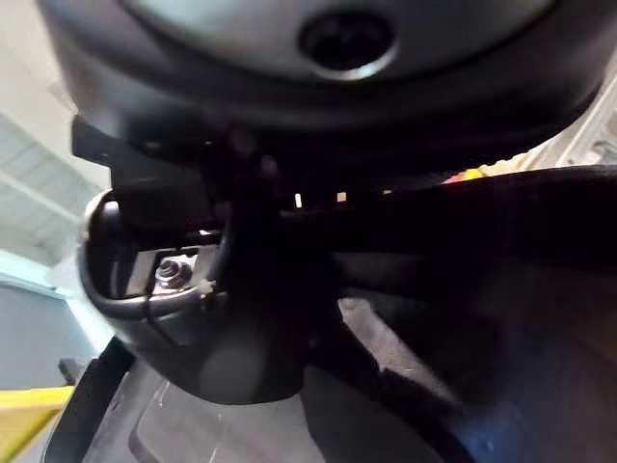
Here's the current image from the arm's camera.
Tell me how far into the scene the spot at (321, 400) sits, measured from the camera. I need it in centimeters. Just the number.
10.4
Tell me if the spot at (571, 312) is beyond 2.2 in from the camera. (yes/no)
yes
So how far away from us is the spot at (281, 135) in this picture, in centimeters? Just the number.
5.8
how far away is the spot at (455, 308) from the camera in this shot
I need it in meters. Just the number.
0.098
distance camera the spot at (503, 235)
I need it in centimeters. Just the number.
9.0
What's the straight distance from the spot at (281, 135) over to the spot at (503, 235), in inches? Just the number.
2.9
